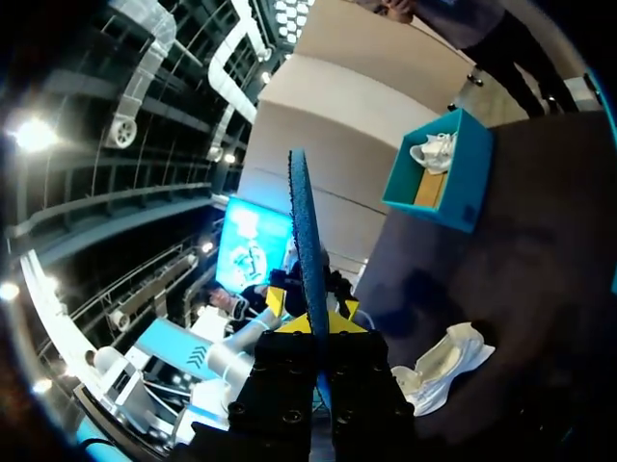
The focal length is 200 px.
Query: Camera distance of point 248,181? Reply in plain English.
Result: The camera is 6.3 ft from point 248,181.
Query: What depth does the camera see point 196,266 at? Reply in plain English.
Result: Approximately 19.2 ft.
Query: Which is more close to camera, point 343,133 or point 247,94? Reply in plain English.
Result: Should be point 343,133.
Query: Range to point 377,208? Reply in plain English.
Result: Roughly 6.7 ft from the viewpoint.
